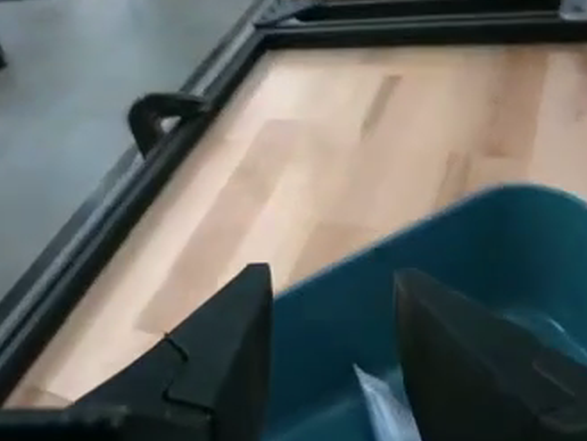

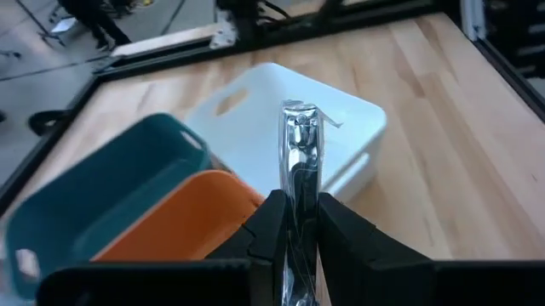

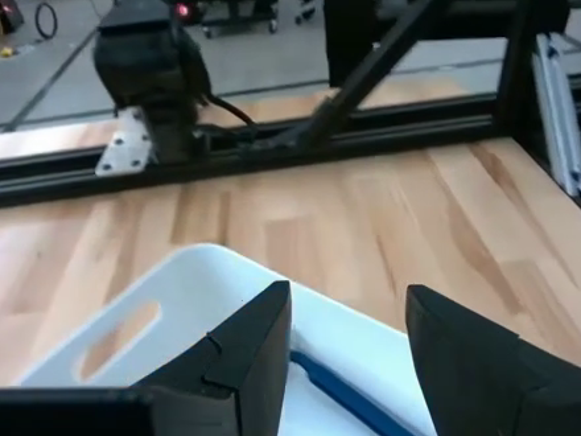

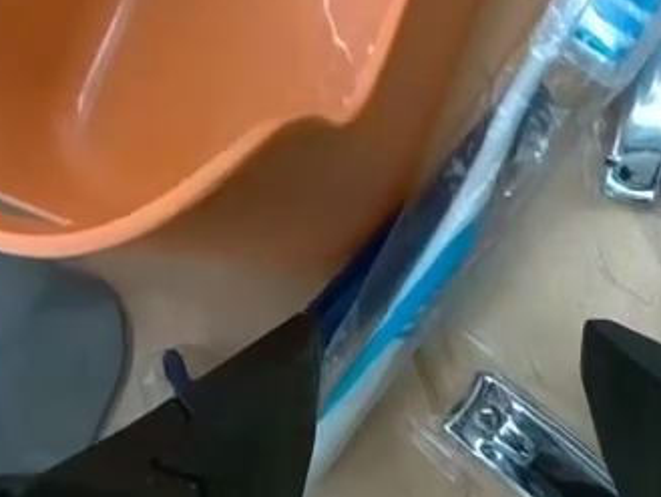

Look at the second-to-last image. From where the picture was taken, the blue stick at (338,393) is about 23.9 centimeters away.
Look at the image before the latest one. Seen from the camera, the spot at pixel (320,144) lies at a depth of 44.3 centimeters.
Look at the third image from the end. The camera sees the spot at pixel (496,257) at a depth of 22.9 centimeters.
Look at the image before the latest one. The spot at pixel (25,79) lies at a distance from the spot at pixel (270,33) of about 179.8 centimeters.
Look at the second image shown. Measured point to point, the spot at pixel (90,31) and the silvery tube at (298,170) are 440.3 centimeters apart.
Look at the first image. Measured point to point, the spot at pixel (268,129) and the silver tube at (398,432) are 28.9 centimeters apart.
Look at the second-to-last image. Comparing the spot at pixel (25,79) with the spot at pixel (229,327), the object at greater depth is the spot at pixel (25,79).
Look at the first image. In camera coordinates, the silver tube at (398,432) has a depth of 26.8 centimeters.
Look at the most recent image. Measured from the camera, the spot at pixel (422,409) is 14.3 centimeters away.
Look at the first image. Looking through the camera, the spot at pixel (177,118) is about 50.9 centimeters away.
